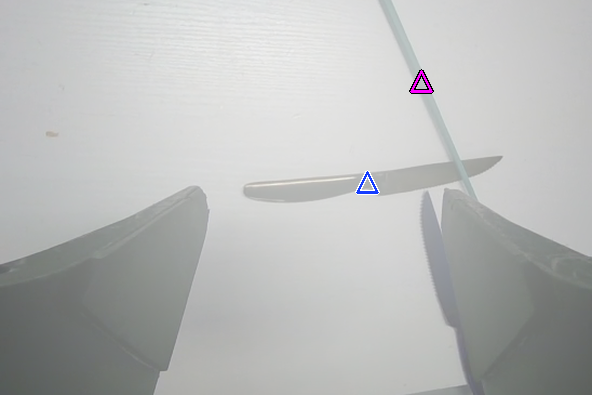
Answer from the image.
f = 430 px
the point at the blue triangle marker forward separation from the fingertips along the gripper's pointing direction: 4.2 inches
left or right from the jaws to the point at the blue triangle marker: Right
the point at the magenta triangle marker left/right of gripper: Right
